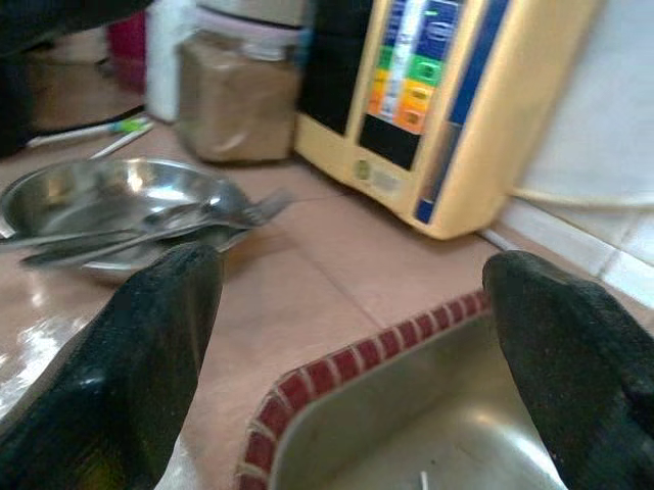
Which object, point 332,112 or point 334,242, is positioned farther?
point 332,112

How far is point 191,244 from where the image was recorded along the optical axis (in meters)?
0.096

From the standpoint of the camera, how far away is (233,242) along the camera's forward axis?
277 millimetres

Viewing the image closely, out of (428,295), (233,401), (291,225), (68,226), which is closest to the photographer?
(233,401)

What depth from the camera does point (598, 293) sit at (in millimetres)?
70

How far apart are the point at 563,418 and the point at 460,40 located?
0.987ft

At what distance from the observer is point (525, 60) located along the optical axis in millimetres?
295

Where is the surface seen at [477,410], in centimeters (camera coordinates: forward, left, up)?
(38.4, -14.4, -16.2)

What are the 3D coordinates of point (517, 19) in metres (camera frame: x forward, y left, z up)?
(0.275, -0.130, 0.148)

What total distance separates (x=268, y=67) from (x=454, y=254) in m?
0.254

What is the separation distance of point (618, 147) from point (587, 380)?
0.405 m

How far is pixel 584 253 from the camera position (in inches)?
16.24

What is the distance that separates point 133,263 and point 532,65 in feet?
1.016

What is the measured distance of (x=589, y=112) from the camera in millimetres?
392

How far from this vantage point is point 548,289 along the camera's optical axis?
0.074 metres

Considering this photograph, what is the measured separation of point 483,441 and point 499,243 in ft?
0.622

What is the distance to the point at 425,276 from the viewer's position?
346 millimetres

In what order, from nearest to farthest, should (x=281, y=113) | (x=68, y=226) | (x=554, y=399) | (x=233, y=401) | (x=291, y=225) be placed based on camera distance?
(x=554, y=399)
(x=233, y=401)
(x=68, y=226)
(x=291, y=225)
(x=281, y=113)

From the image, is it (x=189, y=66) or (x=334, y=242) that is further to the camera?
(x=189, y=66)

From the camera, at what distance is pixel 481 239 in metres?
0.422

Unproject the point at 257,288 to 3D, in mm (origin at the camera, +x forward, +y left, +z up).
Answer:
(286, 48, -34)

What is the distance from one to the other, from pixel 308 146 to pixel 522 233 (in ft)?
0.848
